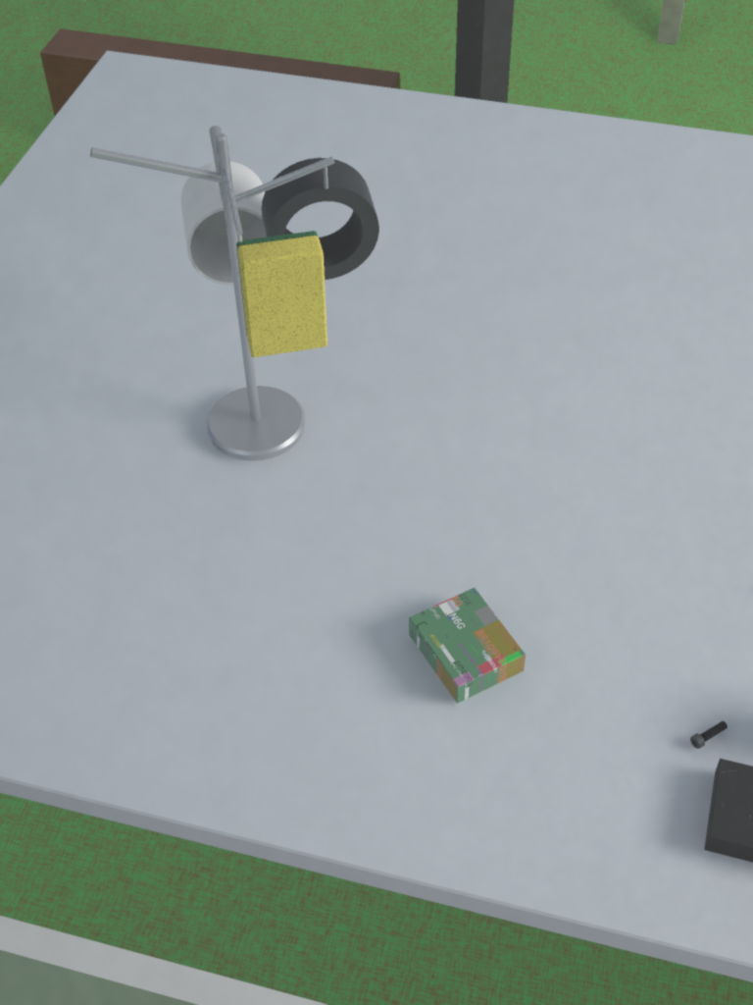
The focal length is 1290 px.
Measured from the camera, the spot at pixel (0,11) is 12.9 ft away.
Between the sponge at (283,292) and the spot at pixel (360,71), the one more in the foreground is the sponge at (283,292).
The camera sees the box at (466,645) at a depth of 3.8 ft.
